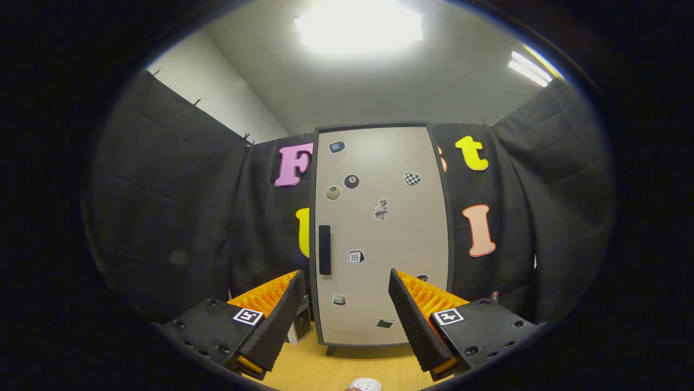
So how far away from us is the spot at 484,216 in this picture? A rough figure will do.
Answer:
0.8 m
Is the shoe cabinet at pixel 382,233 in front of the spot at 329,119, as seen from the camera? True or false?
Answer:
true
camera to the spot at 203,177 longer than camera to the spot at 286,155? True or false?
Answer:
false
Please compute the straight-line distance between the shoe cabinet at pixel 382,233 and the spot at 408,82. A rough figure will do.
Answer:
2.0 m
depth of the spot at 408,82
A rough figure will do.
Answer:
1.5 m
